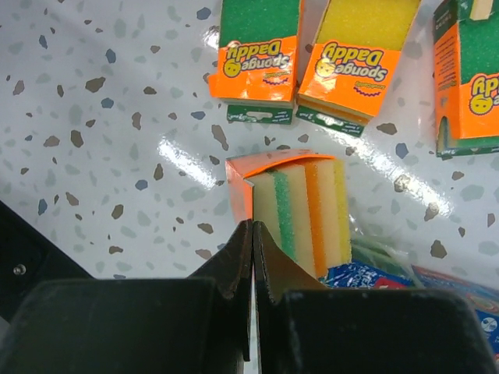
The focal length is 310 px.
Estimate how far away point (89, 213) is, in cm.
36.5
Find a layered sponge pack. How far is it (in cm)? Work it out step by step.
Pixel: (355, 54)
Edge pixels: (315, 42), (394, 71)
Apparent span = sqrt((394 - 315)^2 + (71 - 42)^2) = 84 px
Actual span ≈ 7.0 cm
Depth = focal length * actual span / apparent span = 310 * 7.0 / 84 = 25.8 cm
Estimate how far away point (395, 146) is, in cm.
30.1
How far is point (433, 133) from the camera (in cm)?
29.4
